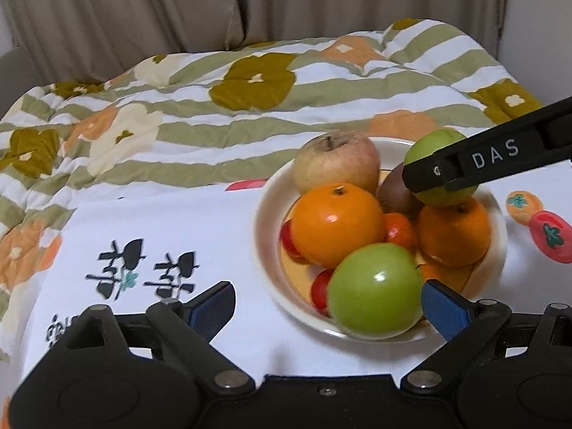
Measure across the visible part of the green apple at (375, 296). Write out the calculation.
True size: about 5.1 cm
Edge pixels: (375, 243), (375, 339)
Apparent size = 339 - 243 = 96 px
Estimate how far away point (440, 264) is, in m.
0.232
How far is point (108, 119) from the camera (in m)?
0.799
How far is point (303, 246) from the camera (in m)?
0.195
